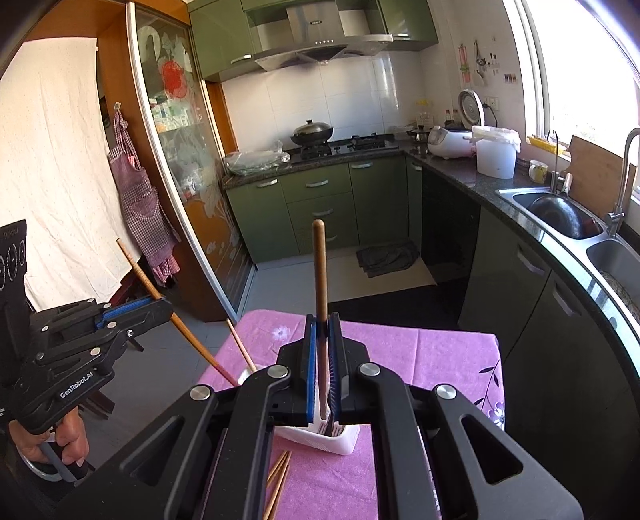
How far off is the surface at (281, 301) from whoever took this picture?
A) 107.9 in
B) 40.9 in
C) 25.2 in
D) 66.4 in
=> D)
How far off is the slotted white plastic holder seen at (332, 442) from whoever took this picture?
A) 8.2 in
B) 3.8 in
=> A)
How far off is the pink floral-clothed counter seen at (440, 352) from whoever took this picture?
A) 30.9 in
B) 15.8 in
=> B)
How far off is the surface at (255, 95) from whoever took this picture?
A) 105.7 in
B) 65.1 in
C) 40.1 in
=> B)
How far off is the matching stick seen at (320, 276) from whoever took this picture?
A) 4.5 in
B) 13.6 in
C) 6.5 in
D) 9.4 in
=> A)
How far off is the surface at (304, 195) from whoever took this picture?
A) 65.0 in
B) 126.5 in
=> A)
